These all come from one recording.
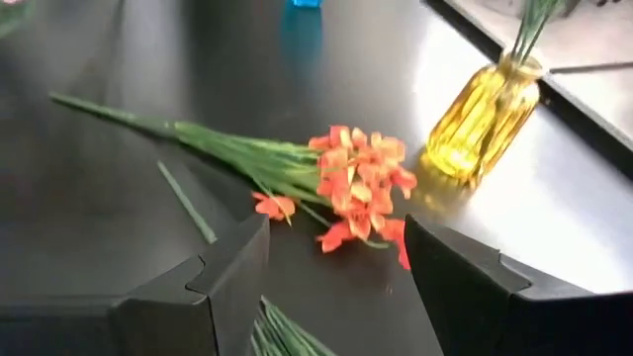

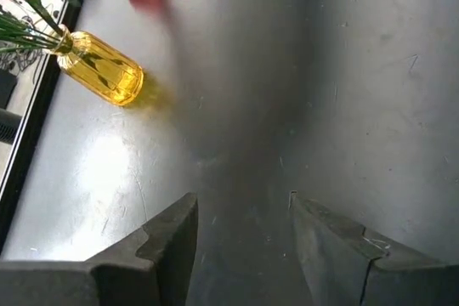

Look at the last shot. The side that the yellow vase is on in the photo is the left.
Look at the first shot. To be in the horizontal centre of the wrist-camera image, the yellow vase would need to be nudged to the left.
